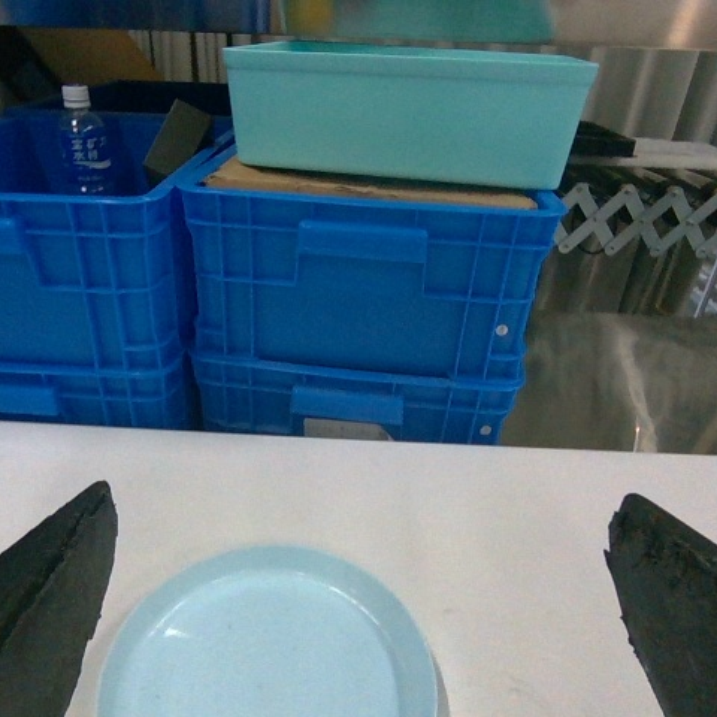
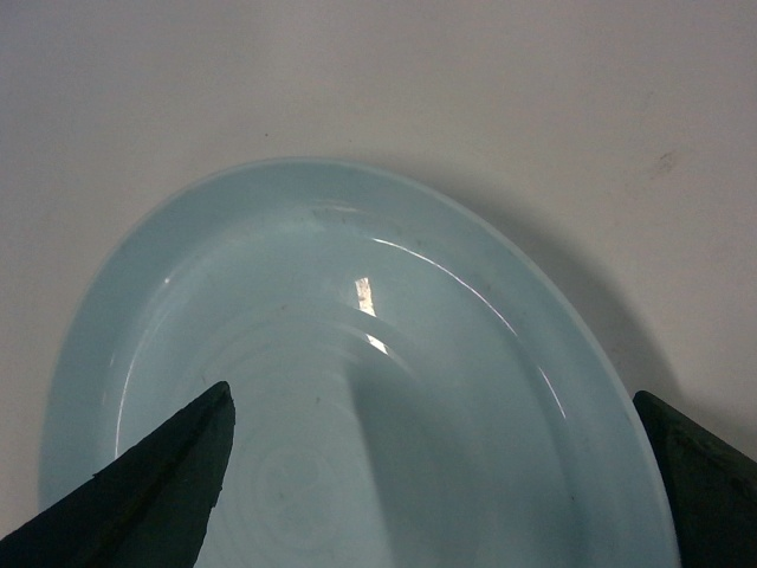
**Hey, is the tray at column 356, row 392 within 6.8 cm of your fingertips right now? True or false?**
true

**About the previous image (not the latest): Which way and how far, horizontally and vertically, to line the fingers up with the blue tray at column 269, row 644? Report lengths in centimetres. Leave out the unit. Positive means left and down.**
3.5, 25.0

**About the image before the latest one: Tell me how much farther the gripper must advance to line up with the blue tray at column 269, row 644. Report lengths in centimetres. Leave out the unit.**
15.2

